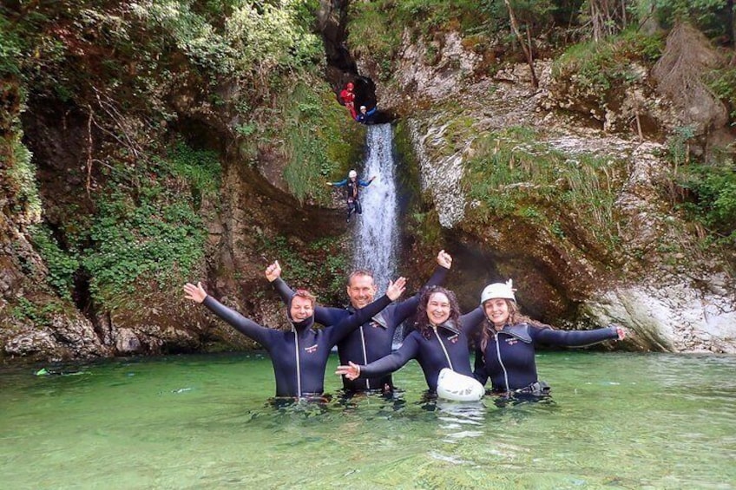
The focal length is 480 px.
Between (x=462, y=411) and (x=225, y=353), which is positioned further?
(x=225, y=353)

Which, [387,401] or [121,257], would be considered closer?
[387,401]

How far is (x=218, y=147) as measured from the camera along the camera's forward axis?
45.2 ft

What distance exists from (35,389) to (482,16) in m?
16.1

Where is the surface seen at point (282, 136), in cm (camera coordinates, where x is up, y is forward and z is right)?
(305, 1353, -241)

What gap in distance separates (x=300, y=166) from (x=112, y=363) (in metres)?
6.83

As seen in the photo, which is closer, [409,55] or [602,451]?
[602,451]

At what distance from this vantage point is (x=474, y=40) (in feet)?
52.4

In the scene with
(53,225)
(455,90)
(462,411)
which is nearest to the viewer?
(462,411)

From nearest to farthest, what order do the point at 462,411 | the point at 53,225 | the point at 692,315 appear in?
the point at 462,411 < the point at 692,315 < the point at 53,225

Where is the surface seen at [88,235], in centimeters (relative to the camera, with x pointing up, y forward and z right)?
(22, 1130, -656)

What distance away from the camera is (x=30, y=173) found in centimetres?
675

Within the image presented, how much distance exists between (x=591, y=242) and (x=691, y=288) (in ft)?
6.47

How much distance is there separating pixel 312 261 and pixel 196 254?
3.28 meters

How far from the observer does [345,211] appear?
1346cm

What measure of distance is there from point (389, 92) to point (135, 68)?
29.1ft

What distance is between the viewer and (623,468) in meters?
2.55

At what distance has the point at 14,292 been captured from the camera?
9.51 meters

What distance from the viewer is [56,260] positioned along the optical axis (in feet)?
34.5

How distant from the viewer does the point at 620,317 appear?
933 centimetres

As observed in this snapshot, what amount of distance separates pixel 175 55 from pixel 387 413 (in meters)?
10.9

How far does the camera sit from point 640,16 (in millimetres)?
12641

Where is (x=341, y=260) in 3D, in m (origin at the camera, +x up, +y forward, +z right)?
(-0.45, 13.70, -0.75)
